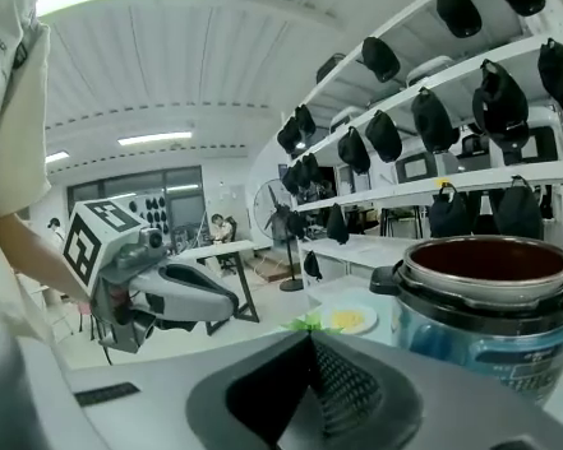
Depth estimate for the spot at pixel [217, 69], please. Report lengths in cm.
Approx. 207.4 centimeters
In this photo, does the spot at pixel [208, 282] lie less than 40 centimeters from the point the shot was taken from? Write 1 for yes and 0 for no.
1
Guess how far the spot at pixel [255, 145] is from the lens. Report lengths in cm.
Approx. 474.4 centimeters
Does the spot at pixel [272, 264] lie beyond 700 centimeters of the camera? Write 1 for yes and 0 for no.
0
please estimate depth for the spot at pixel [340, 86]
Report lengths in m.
Approx. 1.178 meters
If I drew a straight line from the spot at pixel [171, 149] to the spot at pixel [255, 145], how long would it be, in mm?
Approx. 2010 millimeters
